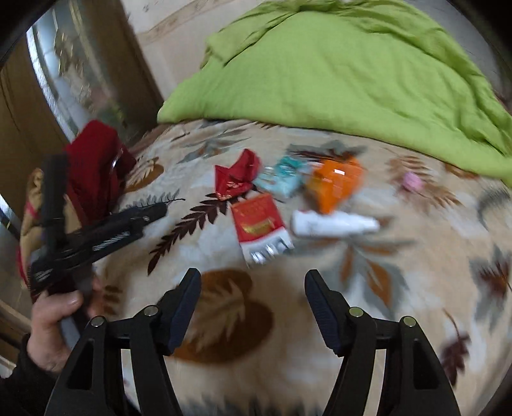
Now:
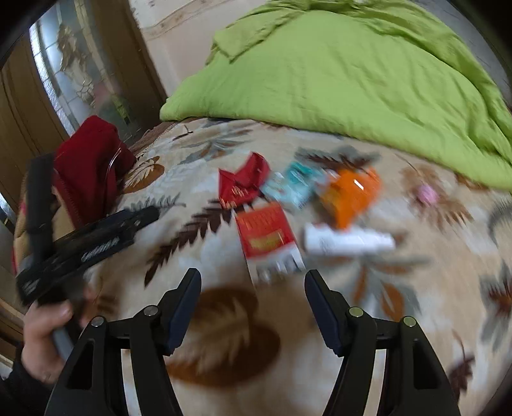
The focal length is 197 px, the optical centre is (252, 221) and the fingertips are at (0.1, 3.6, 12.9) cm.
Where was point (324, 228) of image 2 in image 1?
[311, 214]
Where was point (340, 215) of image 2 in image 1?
[324, 201]
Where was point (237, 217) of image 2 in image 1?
[232, 207]
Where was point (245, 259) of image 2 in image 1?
[240, 244]
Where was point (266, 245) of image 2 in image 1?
[258, 231]
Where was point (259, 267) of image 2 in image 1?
[252, 250]
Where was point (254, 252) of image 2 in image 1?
[248, 237]
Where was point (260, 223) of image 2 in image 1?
[253, 212]
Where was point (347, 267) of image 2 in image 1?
[333, 248]
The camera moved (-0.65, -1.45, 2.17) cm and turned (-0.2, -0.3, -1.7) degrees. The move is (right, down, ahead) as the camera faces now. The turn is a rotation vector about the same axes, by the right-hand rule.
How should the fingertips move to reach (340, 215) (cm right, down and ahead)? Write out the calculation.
Match in image 1: (324, 201)
Lens distortion: too large to triangulate
Depth ≈ 16.7 cm
Right of the camera ≈ 8.0 cm
Down from the camera ≈ -0.5 cm
From the fingertips = (right, down, depth) - fingertips = (8.0, -0.5, 16.7) - (0.1, 3.6, 12.9) = (7.9, -4.1, 3.8) cm
Is that point where the fingertips would close? no
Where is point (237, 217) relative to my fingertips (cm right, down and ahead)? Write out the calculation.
Match in image 1: (232, 207)
Lens distortion: small
With the camera's turn undone = (232, 207) rotated by (0.2, 0.3, 1.7) degrees = (233, 206)
Disparity in y = 206 - 217 = -11 px
Pixels from centre = 206 - 221 = -15 px
Depth = (focal length · move down - pixels from centre · move ahead) / disparity = (197 · (-1.45) - (-15) · 2.17) / (-11) = (-285.65 - (-32.55)) / (-11) = -253.1 / (-11) = 23.0 cm
Right of the camera = (x - centre x) · depth / focal length = (237 - 252) · 23.0 / 197 = -1.8 cm
Down from the camera = (y - centre y) · depth / focal length = (217 - 221) · 23.0 / 197 = -0.5 cm
From the fingertips = (right, down, depth) - fingertips = (-1.8, -0.5, 23.0) - (0.1, 3.6, 12.9) = (-1.9, -4.1, 10.1) cm
Is that point where the fingertips would close? no
